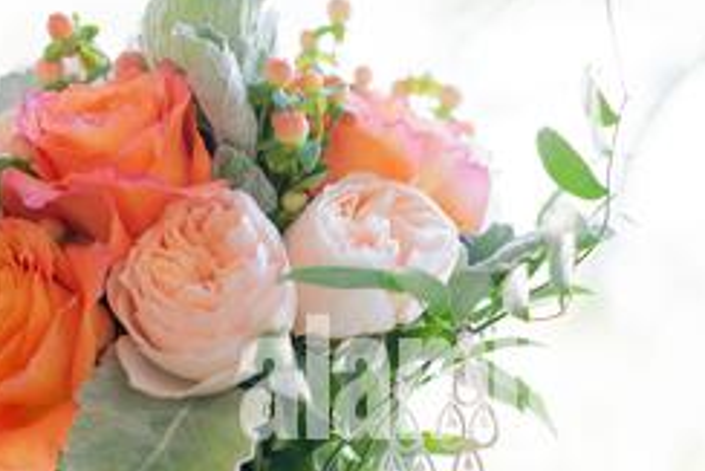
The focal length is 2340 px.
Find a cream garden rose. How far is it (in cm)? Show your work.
Location: (200, 296)
Opposite edges: (154, 394), (244, 195)
Size in the image = √((244 - 154)² + (394 - 195)²) = 218 px
True size ≈ 10.2 cm
Depth = focal length × true size / size in the image = 2340 × 10.2 / 218 = 109.5 cm
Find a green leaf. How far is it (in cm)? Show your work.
Location: (151, 449)
Opposite edges: (67, 449), (252, 449)
Size in the image = 252 - 67 = 185 px
True size ≈ 8.6 cm
Depth = focal length × true size / size in the image = 2340 × 8.6 / 185 = 108.8 cm
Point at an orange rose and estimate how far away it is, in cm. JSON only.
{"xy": [1, 362], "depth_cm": 110.9}
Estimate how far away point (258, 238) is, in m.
1.10
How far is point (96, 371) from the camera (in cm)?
110.4
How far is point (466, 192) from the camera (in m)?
1.19
